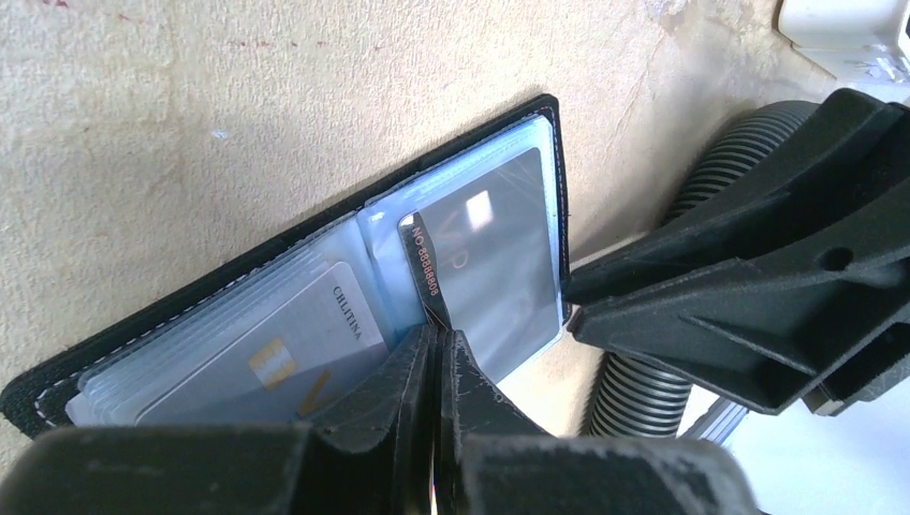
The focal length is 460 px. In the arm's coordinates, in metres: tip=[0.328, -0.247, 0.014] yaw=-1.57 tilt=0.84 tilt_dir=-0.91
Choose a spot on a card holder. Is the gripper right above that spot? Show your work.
Card holder: pixel (203, 333)
Where the gripper would land: (421, 325)
Error right in the picture ≈ -0.065 m
Error up in the picture ≈ 0.026 m
Picture right, in the arm's axes = (cos(yaw), sin(yaw)) = (cos(-1.57), sin(-1.57)) = (0.001, -1.000)
Picture up, in the arm's axes = (-sin(yaw), cos(yaw)) = (1.000, 0.001)
Move = error right · picture right + error up · picture up = -0.065 · (0.001, -1.000) + 0.026 · (1.000, 0.001) = (0.026, 0.065) m
New position = tip + move = (0.328, -0.247) + (0.026, 0.065) = (0.354, -0.182) m
Length of the move = √(0.026² + 0.065²) = 0.070 m
Lined up (within 0.02 m)? 0.070 ≥ 0.02, so no
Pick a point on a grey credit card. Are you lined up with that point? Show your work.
Grey credit card: pixel (292, 365)
Where the gripper would land: (421, 325)
Error right in the picture ≈ -0.048 m
Error up in the picture ≈ 0.013 m, ignoring height (the point only appears below the landing spot because of the viewpoint)
Picture right, in the arm's axes = (cos(yaw), sin(yaw)) = (cos(-1.57), sin(-1.57)) = (0.001, -1.000)
Picture up, in the arm's axes = (-sin(yaw), cos(yaw)) = (1.000, 0.001)
Move = error right · picture right + error up · picture up = -0.048 · (0.001, -1.000) + 0.013 · (1.000, 0.001) = (0.013, 0.048) m
New position = tip + move = (0.328, -0.247) + (0.013, 0.048) = (0.341, -0.199) m
Length of the move = √(0.013² + 0.048²) = 0.050 m
Lined up (within 0.02 m)? 0.050 ≥ 0.02, so no
